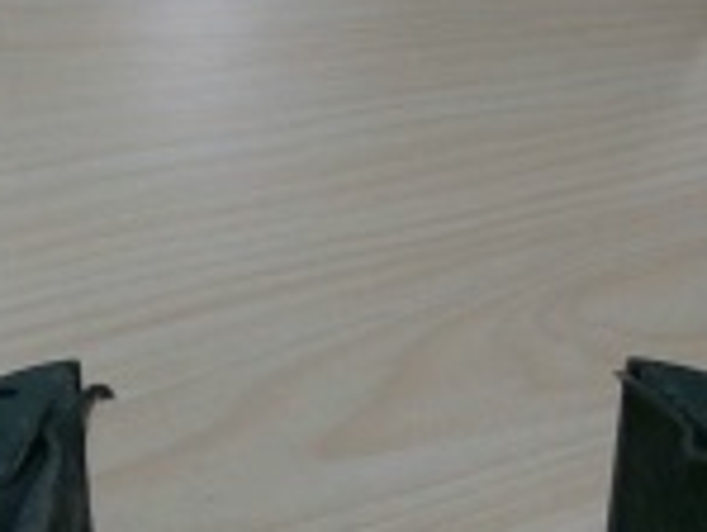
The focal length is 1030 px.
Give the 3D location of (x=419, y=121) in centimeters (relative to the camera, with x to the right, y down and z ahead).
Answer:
(2.1, -4.7, 35.1)

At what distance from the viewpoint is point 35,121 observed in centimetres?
30.0

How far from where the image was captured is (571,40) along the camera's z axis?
0.449 meters

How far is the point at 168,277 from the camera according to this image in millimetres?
248

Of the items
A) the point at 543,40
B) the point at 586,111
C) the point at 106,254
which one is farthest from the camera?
the point at 543,40

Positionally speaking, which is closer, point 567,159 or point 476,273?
point 476,273

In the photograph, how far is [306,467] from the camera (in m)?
0.203

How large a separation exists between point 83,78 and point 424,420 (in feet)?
0.573

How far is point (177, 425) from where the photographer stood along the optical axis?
0.206 metres

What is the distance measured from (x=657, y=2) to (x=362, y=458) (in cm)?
37.5

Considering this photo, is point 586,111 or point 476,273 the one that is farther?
point 586,111

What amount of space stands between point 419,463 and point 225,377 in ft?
0.149

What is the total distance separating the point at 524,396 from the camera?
23.7 cm

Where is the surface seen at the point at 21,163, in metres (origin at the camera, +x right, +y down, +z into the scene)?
(-0.091, -0.028, 0.278)

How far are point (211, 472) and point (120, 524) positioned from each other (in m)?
0.022

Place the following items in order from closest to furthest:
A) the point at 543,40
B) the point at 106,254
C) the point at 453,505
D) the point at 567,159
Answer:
the point at 453,505
the point at 106,254
the point at 567,159
the point at 543,40

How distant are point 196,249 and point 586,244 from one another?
11.4cm

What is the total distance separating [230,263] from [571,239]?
10.3 cm

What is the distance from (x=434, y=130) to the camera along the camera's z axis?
13.72 inches

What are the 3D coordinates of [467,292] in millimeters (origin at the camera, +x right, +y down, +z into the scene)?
(29, 7, 269)

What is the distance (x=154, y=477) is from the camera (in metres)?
0.193

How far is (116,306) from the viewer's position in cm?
23.5

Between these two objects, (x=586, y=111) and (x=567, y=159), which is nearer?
(x=567, y=159)
